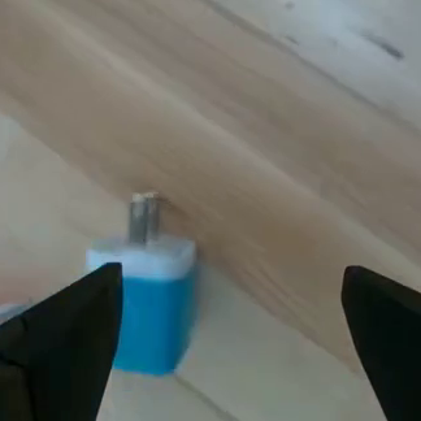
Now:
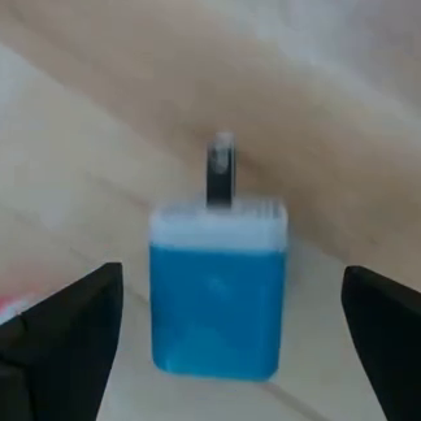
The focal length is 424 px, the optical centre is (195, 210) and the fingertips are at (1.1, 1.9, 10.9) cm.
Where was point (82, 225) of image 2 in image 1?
[48, 248]
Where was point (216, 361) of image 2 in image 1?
[130, 356]
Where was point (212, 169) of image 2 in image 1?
[132, 217]
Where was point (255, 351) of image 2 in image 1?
[158, 350]
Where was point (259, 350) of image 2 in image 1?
[160, 349]
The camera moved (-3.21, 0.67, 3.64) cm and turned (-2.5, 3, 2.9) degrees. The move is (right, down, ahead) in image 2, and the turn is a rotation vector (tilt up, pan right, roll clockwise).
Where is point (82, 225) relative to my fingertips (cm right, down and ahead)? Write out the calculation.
Match in image 1: (48, 248)
Lens distortion: small
With the camera's turn undone = (48, 248) rotated by (2.5, -3, -2.9) degrees = (25, 238)
Parallax in x = 25 - 82 = -57 px
Pixels from centre = 25 - 195 = -170 px
Depth = (focal length × move right - pixels from centre × move ahead) / parallax = (424 × (-3.21) - (-170) × 3.64) / (-57) = (-1361.04 - (-618.8)) / (-57) = -742.24 / (-57) = 13.0 cm
Right of the camera = (x - centre x) × depth / focal length = (82 - 195) × 13.0 / 424 = -3.5 cm
Down from the camera = (y - centre y) × depth / focal length = (225 - 210) × 13.0 / 424 = 0.5 cm
Offset = (right, down, depth) - fingertips = (-3.5, 0.5, 13.0) - (1.1, 1.9, 10.9) = (-4.6, -1.4, 2.1) cm
Would the fingertips close on that exact spot? no
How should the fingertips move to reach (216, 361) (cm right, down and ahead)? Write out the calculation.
Match in image 1: (130, 356)
Lens distortion: small
With the camera's turn undone = (130, 356) rotated by (2.5, -3, -2.9) degrees = (115, 340)
Parallax in x = 115 - 216 = -101 px
Pixels from centre = 115 - 195 = -80 px
Depth = (focal length × move right - pixels from centre × move ahead) / parallax = (424 × (-3.21) - (-80) × 3.64) / (-101) = (-1361.04 - (-291.2)) / (-101) = -1069.84 / (-101) = 10.6 cm
Right of the camera = (x - centre x) × depth / focal length = (216 - 195) × 10.6 / 424 = 0.5 cm
Down from the camera = (y - centre y) × depth / focal length = (361 - 210) × 10.6 / 424 = 3.8 cm
Offset = (right, down, depth) - fingertips = (0.5, 3.8, 10.6) - (1.1, 1.9, 10.9) = (-0.6, 1.9, -0.3) cm
Would the fingertips close on that exact spot? maybe
